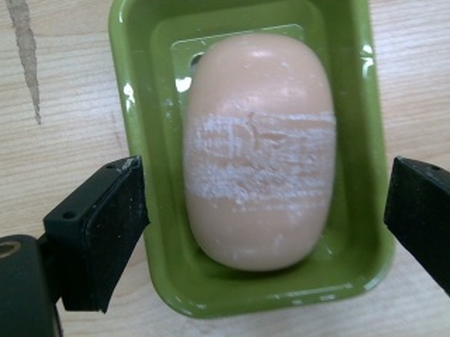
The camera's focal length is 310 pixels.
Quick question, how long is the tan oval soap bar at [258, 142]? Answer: 8.3 cm
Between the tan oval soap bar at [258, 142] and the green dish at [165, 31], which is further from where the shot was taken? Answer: the green dish
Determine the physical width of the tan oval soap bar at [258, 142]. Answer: 5.4 cm
